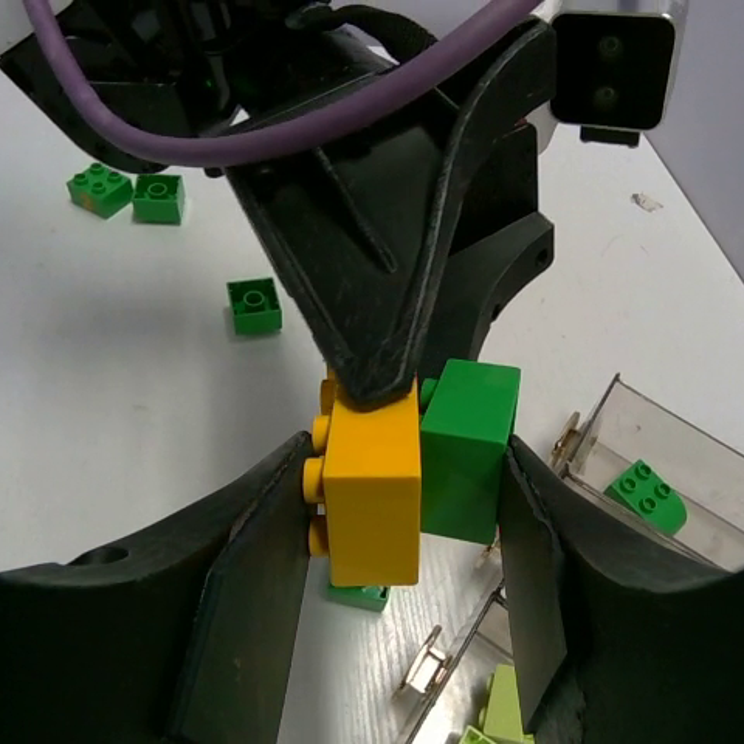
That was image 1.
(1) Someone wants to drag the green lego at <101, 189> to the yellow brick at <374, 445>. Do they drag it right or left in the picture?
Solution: Right
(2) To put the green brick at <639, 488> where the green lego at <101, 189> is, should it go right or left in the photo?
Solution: Left
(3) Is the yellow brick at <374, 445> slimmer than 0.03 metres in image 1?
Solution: Yes
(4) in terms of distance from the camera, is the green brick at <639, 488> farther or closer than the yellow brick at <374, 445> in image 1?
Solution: Farther
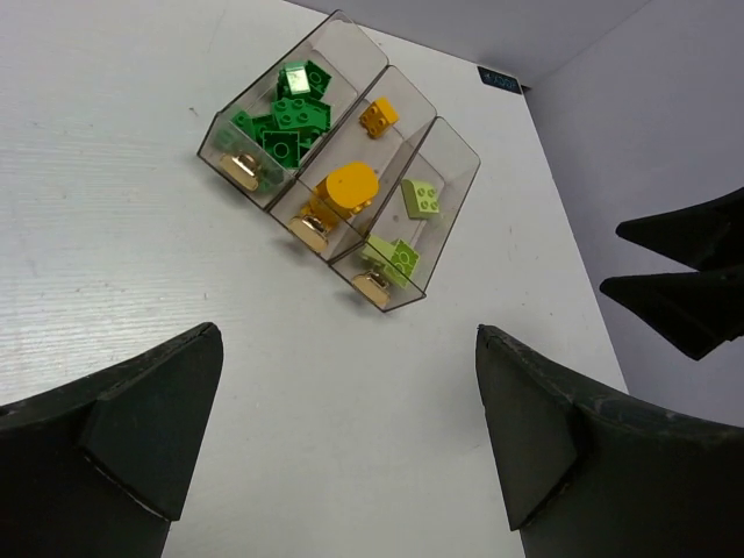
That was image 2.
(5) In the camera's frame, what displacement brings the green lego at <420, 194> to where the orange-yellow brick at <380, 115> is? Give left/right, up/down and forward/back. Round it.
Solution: Left by 0.05 metres / up by 0.09 metres / back by 0.01 metres
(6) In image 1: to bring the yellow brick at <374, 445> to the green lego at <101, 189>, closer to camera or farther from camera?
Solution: Farther
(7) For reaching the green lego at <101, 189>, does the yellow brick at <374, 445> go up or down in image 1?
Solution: Up
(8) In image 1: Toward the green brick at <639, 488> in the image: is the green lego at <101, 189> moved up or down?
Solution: Down
